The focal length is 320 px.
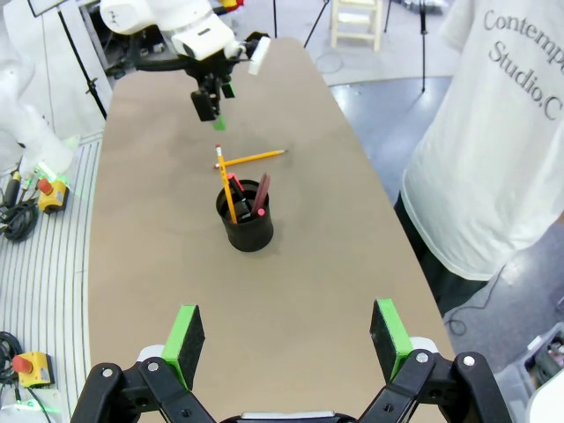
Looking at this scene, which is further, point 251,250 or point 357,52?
point 357,52

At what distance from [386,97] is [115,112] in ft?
6.393

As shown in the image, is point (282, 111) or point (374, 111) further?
point (374, 111)

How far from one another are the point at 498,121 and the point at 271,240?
0.427 metres

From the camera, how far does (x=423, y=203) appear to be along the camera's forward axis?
63.3 cm

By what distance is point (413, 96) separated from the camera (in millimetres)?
2164

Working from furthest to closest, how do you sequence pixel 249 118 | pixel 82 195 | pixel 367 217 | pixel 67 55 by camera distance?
pixel 67 55 > pixel 82 195 > pixel 249 118 > pixel 367 217

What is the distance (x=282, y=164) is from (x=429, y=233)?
1.130 ft

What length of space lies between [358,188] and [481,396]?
21.88 inches

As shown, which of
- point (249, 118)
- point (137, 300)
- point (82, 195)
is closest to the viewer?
point (137, 300)

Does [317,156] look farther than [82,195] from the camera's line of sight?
No

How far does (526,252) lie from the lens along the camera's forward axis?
144.9 centimetres

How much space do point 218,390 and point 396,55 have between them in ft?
9.467

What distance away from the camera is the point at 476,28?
38.3 centimetres

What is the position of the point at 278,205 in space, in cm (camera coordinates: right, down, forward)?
(-0.8, -2.7, 59.5)

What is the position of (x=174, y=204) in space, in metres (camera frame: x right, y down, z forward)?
(-0.215, -0.032, 0.610)

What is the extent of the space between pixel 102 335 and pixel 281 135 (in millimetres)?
543

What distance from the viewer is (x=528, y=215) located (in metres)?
0.405

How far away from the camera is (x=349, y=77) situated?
90.55 inches

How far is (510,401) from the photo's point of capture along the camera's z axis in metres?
1.008

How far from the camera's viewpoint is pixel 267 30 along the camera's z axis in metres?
2.708

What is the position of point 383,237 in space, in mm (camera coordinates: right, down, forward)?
(180, 31, 550)

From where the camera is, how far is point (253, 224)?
0.481m
